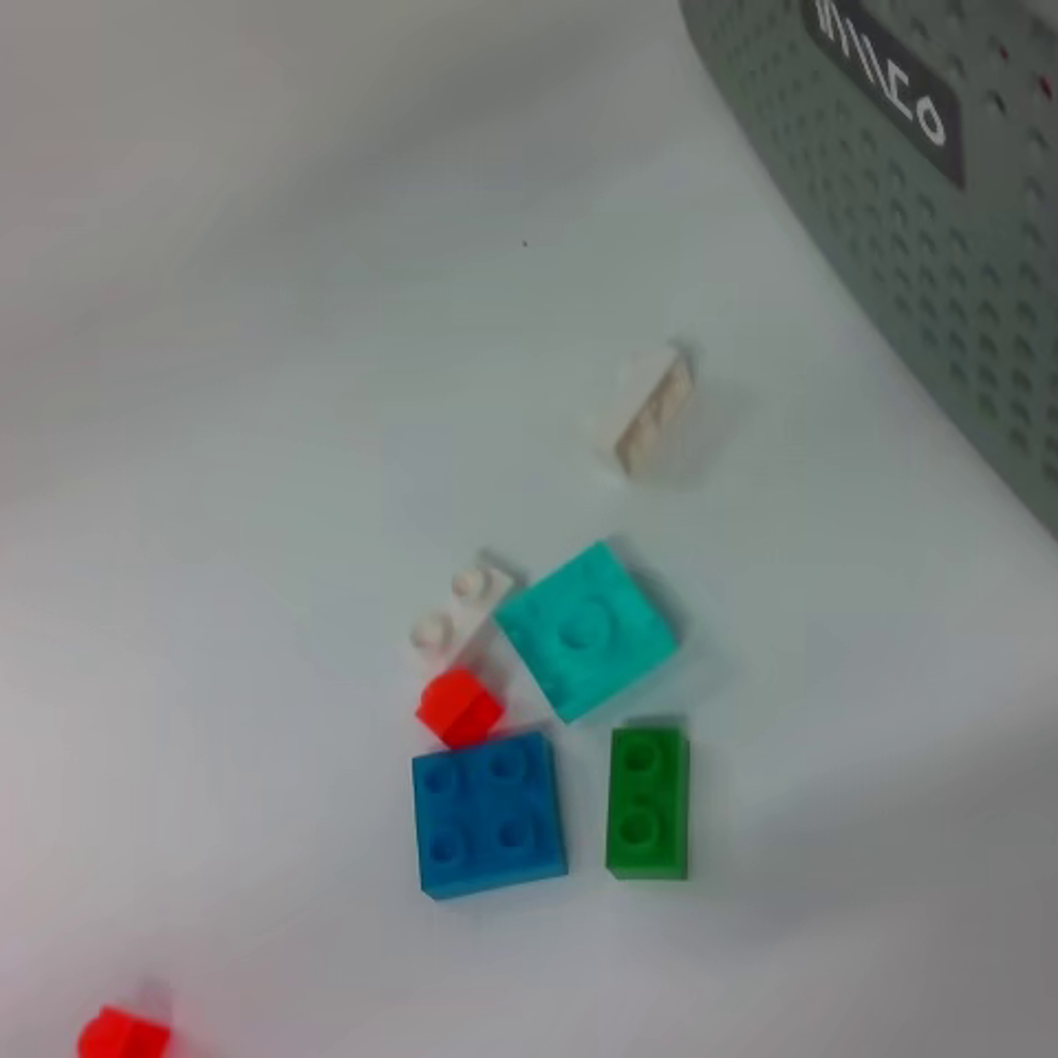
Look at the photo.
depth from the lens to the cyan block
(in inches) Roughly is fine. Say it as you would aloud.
Twelve inches.
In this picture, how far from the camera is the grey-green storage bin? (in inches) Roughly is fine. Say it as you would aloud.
Nine inches.
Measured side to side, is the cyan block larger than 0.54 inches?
Yes.
